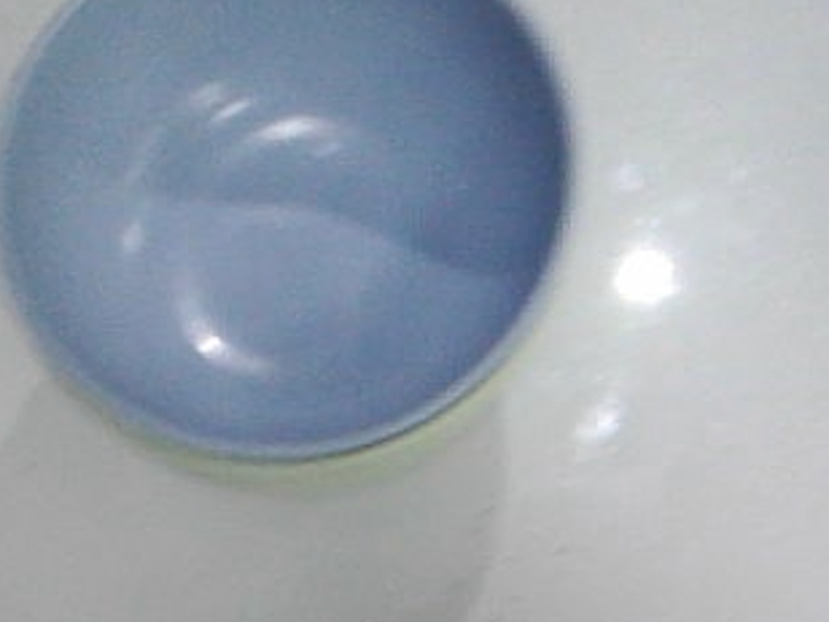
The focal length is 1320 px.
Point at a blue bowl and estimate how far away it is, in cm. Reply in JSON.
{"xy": [281, 152], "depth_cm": 36.5}
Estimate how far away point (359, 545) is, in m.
0.350
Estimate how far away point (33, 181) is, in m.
0.316
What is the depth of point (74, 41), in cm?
31.7
